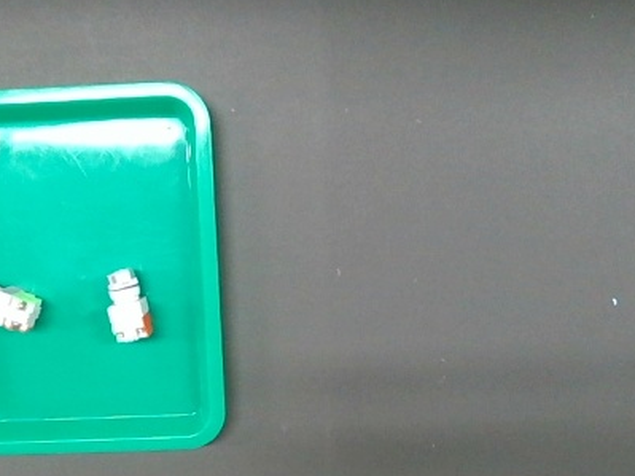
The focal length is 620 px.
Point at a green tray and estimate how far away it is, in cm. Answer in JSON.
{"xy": [53, 188], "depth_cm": 57.3}
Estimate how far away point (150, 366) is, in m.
0.60
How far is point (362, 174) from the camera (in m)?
0.56
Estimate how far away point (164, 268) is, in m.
0.58
